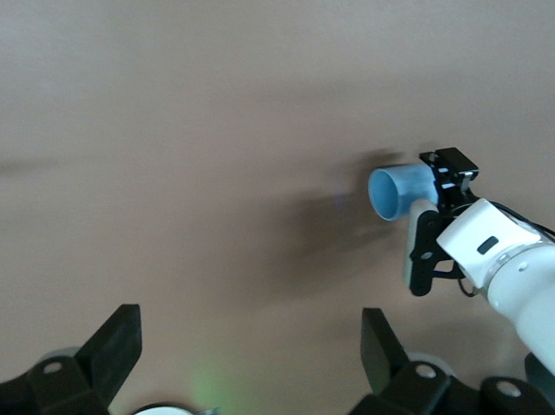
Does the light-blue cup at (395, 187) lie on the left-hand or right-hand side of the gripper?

right

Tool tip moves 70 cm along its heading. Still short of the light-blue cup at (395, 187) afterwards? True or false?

false

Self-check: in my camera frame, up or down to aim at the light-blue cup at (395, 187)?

up

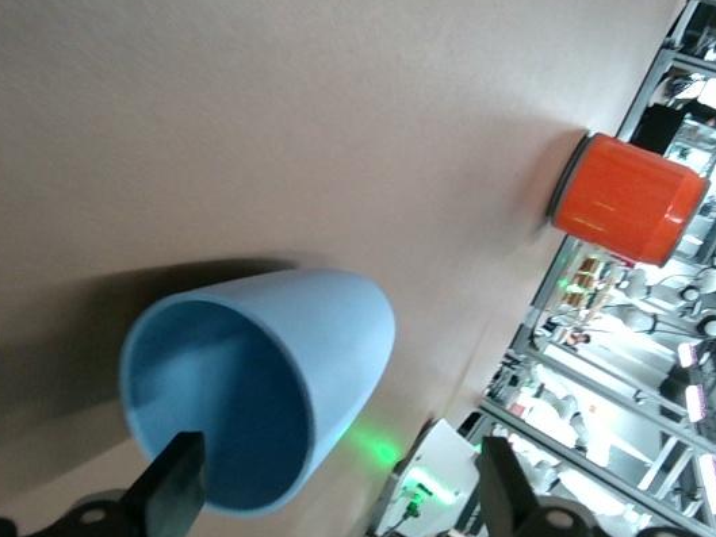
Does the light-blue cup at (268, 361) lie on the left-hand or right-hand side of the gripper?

left

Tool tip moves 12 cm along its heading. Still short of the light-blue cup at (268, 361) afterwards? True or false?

false

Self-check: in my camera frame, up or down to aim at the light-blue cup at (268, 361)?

up

